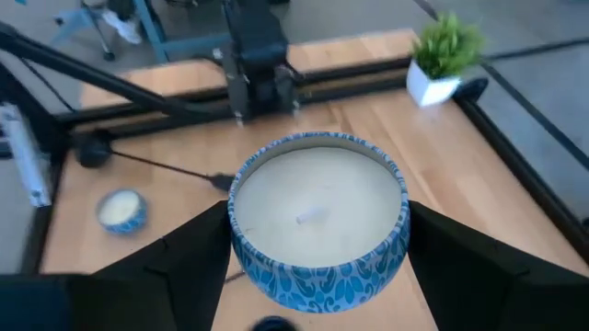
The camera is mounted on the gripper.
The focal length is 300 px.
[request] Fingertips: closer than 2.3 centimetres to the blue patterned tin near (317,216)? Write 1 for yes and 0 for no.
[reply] 1
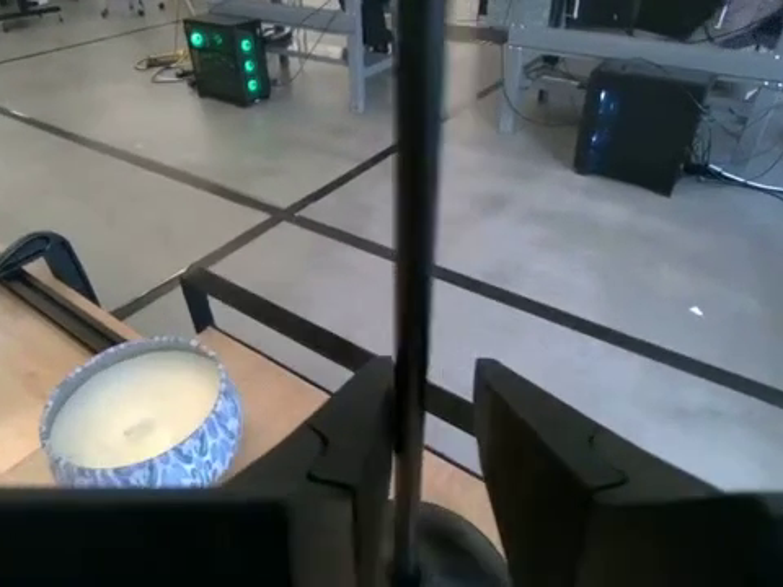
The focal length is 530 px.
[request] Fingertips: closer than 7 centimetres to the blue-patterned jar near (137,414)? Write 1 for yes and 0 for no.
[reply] 0
